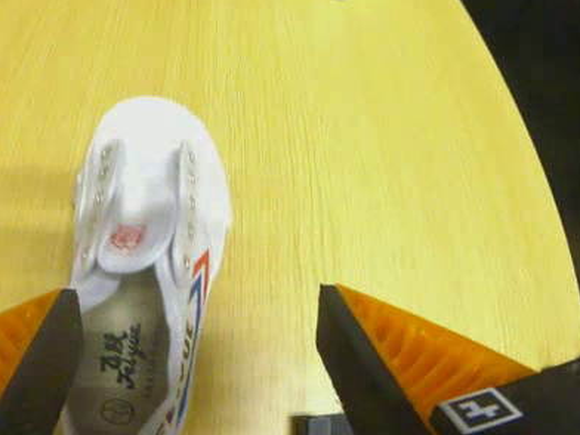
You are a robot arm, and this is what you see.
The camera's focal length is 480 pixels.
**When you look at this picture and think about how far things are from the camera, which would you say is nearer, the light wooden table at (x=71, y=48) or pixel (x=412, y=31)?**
The light wooden table at (x=71, y=48)

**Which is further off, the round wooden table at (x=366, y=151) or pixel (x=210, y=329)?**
The round wooden table at (x=366, y=151)

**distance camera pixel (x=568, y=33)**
0.726 meters

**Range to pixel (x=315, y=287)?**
0.303 meters

